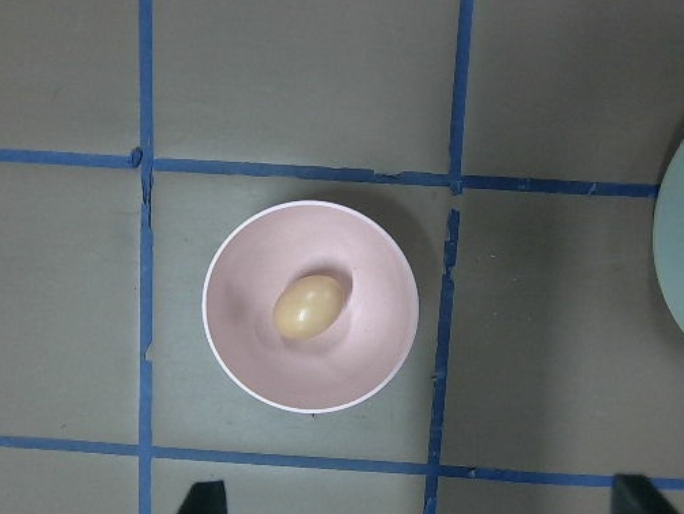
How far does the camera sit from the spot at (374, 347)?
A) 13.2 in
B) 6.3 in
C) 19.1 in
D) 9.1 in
C) 19.1 in

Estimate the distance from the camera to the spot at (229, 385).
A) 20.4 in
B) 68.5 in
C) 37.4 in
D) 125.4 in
A) 20.4 in

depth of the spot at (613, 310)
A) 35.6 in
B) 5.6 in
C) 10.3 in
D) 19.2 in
D) 19.2 in

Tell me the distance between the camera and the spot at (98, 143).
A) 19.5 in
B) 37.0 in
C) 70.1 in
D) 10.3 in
A) 19.5 in

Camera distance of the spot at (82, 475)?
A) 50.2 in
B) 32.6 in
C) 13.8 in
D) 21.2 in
D) 21.2 in

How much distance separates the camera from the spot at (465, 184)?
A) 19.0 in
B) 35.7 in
A) 19.0 in

